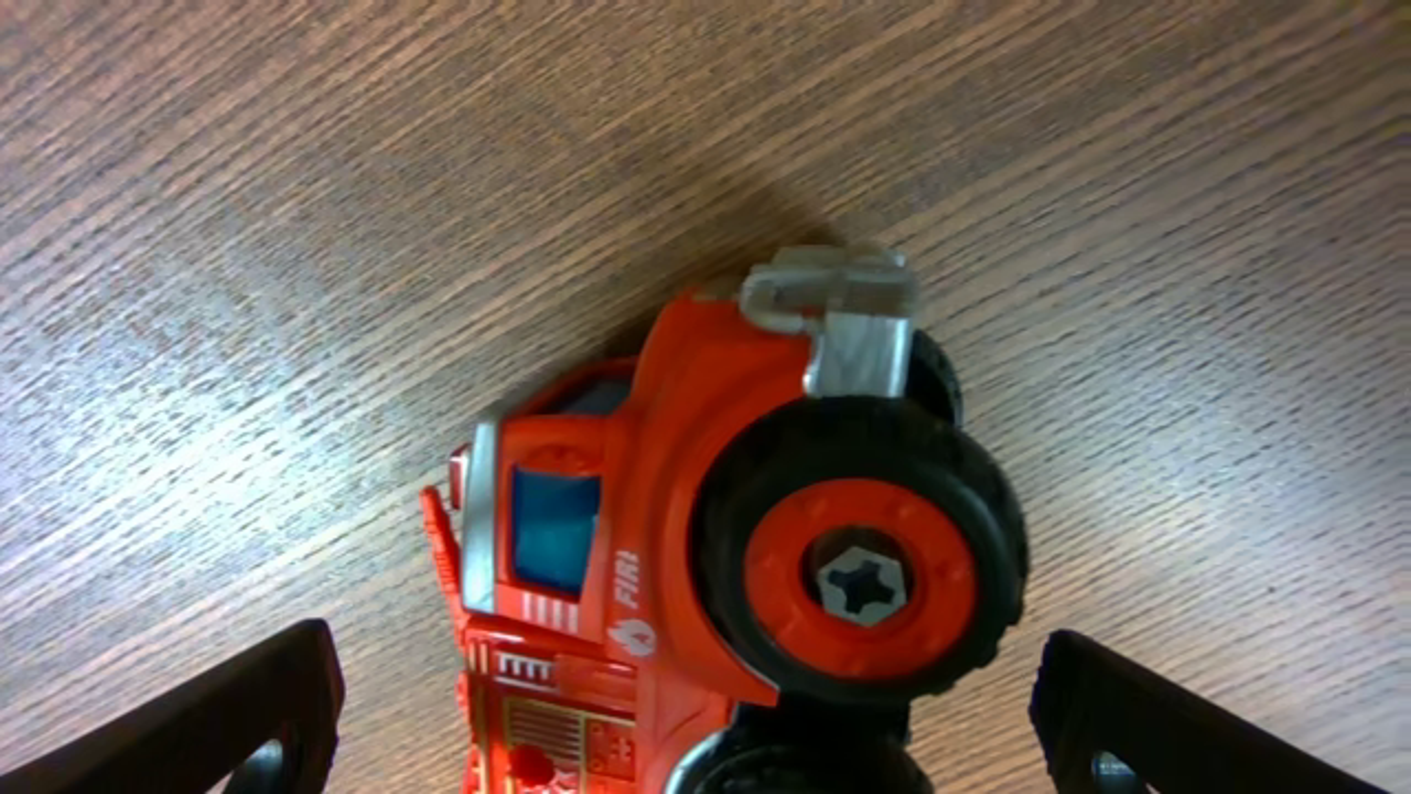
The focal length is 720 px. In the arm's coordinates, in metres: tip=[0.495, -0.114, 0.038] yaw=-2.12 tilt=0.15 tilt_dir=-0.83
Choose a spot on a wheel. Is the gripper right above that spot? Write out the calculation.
Wheel: pixel (860, 578)
Where the gripper would land: (697, 657)
Gap right in the picture ~ 0.015 m
Gap up in the picture ~ 0.023 m
Picture right, in the arm's axes = (cos(yaw), sin(yaw)) = (cos(-2.12), sin(-2.12)) = (-0.522, -0.853)
Picture up, in the arm's axes = (-sin(yaw), cos(yaw)) = (0.853, -0.522)
Move = gap right * picture right + gap up * picture up = 0.015 * (-0.522, -0.853) + 0.023 * (0.853, -0.522) = (0.012, -0.025) m
New position = tip + move = (0.495, -0.114) + (0.012, -0.025) = (0.507, -0.139) m
Distance to move = sqrt(0.012**2 + (-0.025)**2) = 0.028 m
Lined up (within 0.02 m)? 0.028 >= 0.02, so no
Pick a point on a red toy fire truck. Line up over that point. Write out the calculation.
Red toy fire truck: pixel (708, 550)
Where the gripper would land: (697, 657)
Gap right in the picture ~ 0.001 m
Gap up in the picture ~ 0.023 m
Picture right, in the arm's axes = (cos(yaw), sin(yaw)) = (cos(-2.12), sin(-2.12)) = (-0.522, -0.853)
Picture up, in the arm's axes = (-sin(yaw), cos(yaw)) = (0.853, -0.522)
Move = gap right * picture right + gap up * picture up = 0.001 * (-0.522, -0.853) + 0.023 * (0.853, -0.522) = (0.019, -0.013) m
New position = tip + move = (0.495, -0.114) + (0.019, -0.013) = (0.514, -0.127) m
Distance to move = sqrt(0.019**2 + (-0.013)**2) = 0.023 m
Lined up before moving (within 0.02 m)? 0.023 >= 0.02, so no
